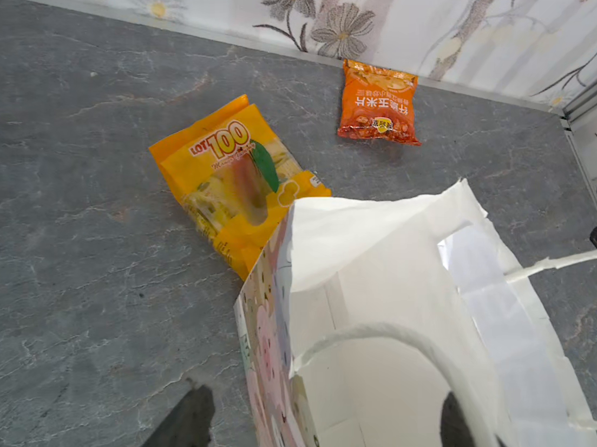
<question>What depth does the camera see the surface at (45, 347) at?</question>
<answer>about 14.1 inches</answer>
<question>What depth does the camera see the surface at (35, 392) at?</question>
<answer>about 13.6 inches</answer>
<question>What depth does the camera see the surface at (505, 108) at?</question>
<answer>about 27.4 inches</answer>
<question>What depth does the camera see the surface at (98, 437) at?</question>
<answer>about 13.6 inches</answer>
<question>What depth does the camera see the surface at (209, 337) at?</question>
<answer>about 15.7 inches</answer>
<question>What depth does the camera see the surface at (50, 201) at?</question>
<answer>about 15.8 inches</answer>
